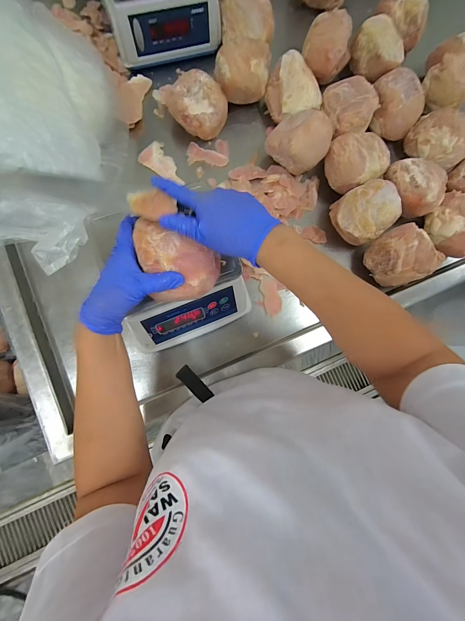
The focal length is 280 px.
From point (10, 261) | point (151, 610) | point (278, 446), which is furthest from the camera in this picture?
point (10, 261)

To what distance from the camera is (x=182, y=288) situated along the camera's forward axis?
0.361 meters

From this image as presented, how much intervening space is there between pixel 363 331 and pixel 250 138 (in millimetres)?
549

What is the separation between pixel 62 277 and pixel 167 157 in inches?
13.45

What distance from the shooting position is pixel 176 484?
232 millimetres

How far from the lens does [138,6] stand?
538 millimetres

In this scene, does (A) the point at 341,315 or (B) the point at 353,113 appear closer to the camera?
(A) the point at 341,315

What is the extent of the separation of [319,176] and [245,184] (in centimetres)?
18.7

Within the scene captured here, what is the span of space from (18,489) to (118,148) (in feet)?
4.879

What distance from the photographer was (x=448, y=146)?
2.019 feet

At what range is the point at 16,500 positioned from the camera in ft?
4.045

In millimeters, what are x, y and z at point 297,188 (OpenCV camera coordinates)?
(150, -280, 634)

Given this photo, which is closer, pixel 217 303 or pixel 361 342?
pixel 361 342

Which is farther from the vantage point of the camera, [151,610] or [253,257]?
[253,257]

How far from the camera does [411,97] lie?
2.013 ft

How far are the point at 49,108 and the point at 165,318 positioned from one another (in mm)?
339

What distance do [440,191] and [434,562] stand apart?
64.8cm

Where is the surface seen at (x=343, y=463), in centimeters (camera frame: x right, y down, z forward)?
(8.4, 11.6, 21.5)

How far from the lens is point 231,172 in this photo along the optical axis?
62.6 cm

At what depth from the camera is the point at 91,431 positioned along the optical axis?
1.068 ft

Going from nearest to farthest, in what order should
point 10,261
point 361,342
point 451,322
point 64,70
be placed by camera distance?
1. point 361,342
2. point 64,70
3. point 10,261
4. point 451,322

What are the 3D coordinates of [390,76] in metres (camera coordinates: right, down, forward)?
(0.362, -0.534, 0.625)

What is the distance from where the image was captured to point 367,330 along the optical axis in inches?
12.07
